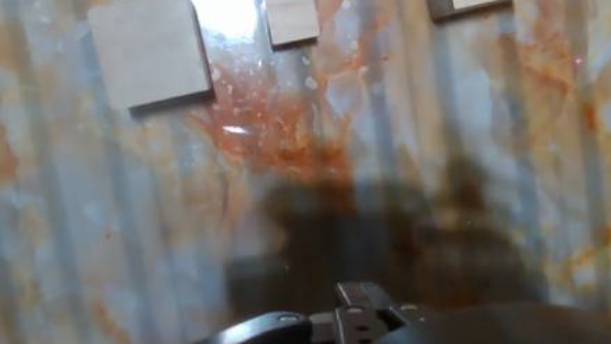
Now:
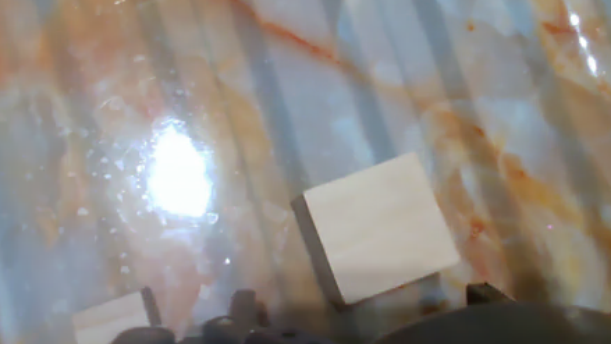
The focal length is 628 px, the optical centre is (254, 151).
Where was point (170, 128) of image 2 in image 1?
out of view
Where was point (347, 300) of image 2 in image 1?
[455, 5]
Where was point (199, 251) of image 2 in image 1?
out of view
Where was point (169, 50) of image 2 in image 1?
out of view
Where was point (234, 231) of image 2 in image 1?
out of view
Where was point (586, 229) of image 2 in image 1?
out of view
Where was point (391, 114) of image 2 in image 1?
out of view
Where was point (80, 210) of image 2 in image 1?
out of view
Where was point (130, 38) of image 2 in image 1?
out of view
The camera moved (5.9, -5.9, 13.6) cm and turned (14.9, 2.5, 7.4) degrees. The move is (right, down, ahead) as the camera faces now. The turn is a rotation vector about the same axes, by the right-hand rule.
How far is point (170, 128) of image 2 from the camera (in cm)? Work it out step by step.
Match in image 1: out of view, so can't triangulate
Depth by eye ≈ 30.1 cm
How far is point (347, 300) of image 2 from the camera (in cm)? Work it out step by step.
Match in image 1: (455, 5)
Lens distortion: small
With the camera's turn undone = (455, 5) rotated by (-14.9, -2.5, -7.4) degrees = (410, 149)
Parallax in y = 149 - 300 = -151 px
Pixels from centre = 149 - 151 = -2 px
Depth = (focal length · move down - pixels from centre · move ahead) / parallax = (628 · (-5.9) - (-2) · 13.6) / (-151) = (-3705.2 - (-27.2)) / (-151) = -3678 / (-151) = 24.4 cm
